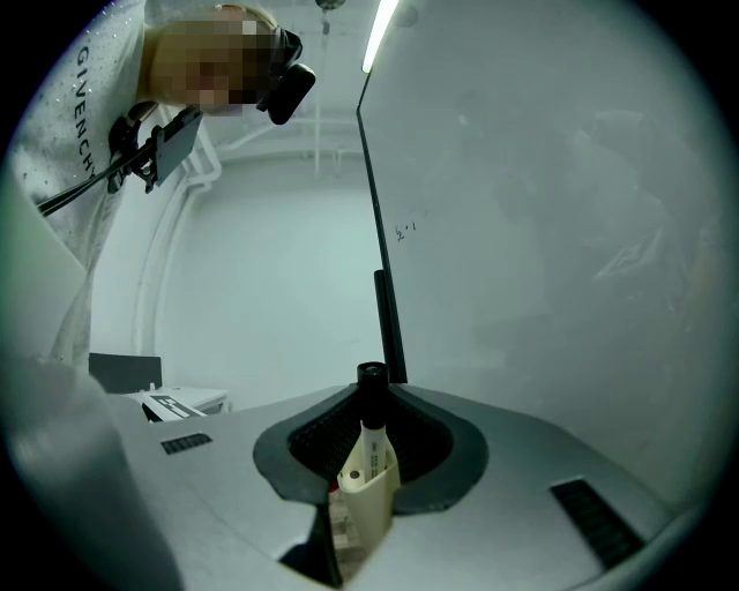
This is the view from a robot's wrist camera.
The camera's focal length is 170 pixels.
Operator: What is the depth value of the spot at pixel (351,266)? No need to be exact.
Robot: Around 1.68 m.
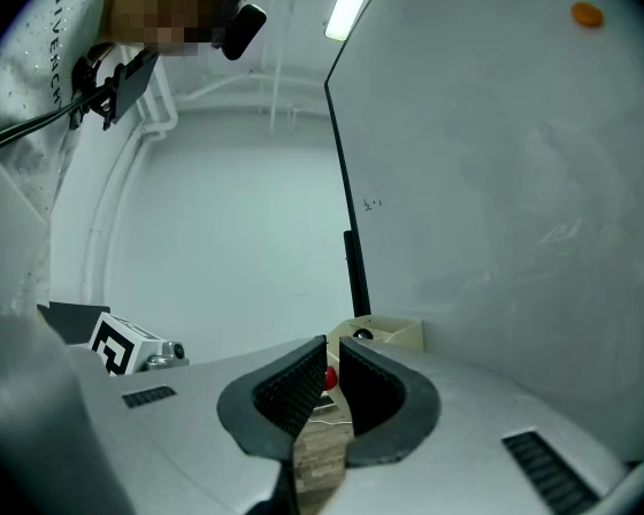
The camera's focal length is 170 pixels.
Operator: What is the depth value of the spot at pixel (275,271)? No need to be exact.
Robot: Around 1.58 m.
